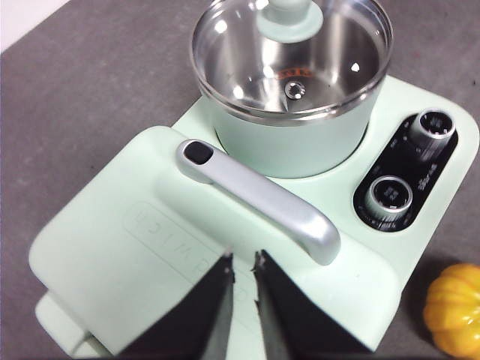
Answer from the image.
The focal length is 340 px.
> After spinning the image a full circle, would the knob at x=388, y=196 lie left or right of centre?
Right.
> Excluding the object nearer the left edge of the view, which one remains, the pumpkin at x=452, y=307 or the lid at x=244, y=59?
The pumpkin.
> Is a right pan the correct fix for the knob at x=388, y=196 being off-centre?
Yes.
